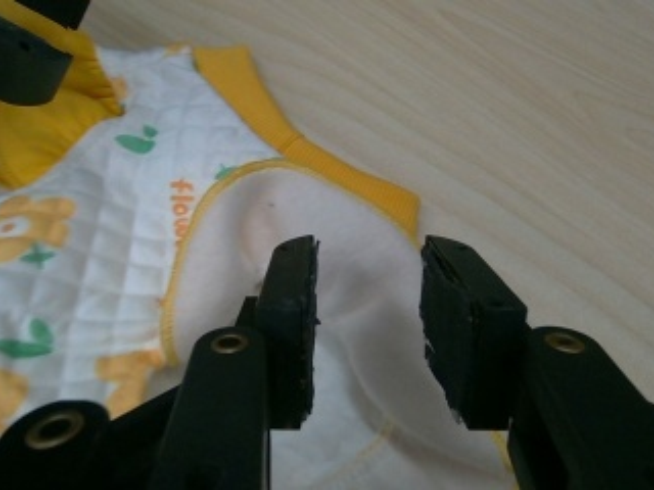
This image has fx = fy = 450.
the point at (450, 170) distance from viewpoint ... 0.181 m
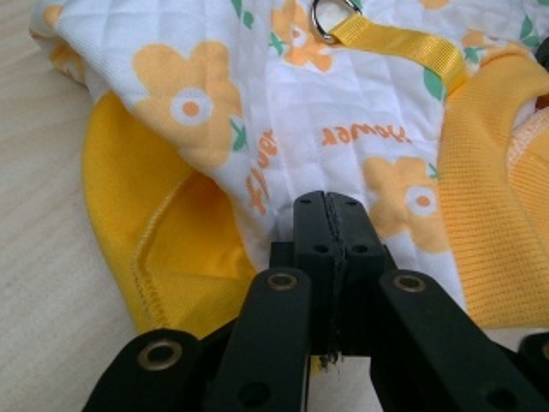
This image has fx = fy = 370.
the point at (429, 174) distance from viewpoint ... 0.095 m
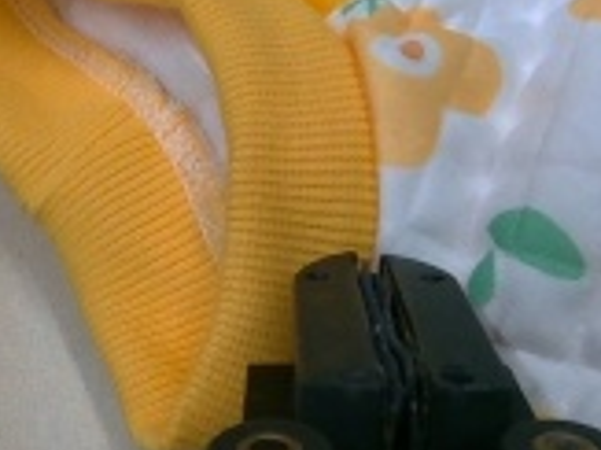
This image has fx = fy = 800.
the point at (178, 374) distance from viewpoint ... 0.095 m
